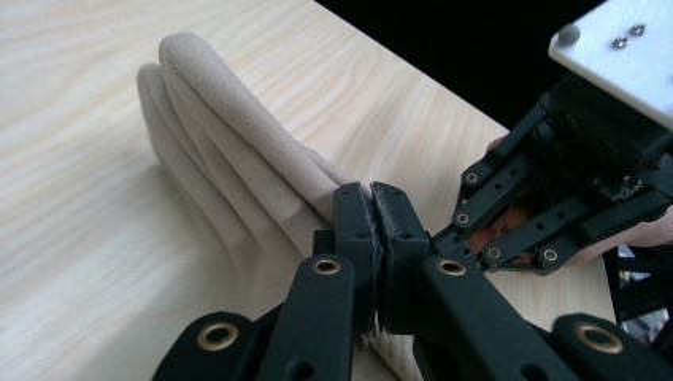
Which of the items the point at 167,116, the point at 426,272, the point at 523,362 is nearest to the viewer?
the point at 523,362

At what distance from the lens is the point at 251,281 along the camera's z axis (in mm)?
154

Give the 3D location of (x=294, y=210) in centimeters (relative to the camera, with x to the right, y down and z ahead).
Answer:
(-1.5, 0.7, 12.6)

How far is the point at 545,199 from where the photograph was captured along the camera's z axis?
0.560 ft

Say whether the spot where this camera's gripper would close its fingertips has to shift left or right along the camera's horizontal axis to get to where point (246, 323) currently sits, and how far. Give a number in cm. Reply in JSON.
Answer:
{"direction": "left", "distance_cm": 2.5}

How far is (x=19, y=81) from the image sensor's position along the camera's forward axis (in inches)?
6.74

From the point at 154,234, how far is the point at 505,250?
0.512 ft

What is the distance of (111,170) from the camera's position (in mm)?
162

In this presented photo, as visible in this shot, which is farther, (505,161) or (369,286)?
(505,161)

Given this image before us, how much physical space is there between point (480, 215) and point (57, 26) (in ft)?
0.856

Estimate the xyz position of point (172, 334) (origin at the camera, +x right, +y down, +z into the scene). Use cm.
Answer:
(-6.4, 5.5, 13.2)

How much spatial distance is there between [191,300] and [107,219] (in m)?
0.051

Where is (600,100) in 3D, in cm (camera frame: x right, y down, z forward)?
(10.6, -3.6, 13.7)

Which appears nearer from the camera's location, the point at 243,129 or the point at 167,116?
the point at 243,129

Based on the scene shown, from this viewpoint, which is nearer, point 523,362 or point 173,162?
point 523,362

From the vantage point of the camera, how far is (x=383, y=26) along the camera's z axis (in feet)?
1.483

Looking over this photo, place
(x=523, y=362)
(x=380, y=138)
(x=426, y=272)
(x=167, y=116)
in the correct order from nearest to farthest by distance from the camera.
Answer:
(x=523, y=362), (x=426, y=272), (x=167, y=116), (x=380, y=138)

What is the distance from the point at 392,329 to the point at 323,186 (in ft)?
0.177

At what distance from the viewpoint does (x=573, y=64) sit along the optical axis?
0.411ft

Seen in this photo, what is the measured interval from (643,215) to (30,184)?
256mm

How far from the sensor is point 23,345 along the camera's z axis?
114 millimetres

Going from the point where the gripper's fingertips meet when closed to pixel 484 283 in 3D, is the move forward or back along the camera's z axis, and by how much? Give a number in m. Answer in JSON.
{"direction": "back", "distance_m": 0.047}

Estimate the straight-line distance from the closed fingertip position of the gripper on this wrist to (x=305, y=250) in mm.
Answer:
28

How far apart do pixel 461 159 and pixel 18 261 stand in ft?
0.935

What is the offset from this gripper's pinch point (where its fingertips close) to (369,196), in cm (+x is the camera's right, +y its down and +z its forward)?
(0.1, -0.6, 0.1)

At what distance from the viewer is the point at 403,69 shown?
35.6 cm

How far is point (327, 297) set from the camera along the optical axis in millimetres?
62
